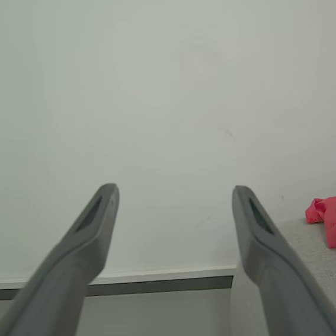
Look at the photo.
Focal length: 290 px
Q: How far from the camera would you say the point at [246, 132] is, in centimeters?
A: 64.6cm
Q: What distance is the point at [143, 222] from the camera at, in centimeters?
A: 73.6cm
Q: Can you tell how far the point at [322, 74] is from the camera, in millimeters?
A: 596mm
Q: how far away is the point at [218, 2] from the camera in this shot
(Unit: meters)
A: 0.567m
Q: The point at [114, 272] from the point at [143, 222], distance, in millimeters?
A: 179mm
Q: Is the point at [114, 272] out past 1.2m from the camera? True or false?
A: false
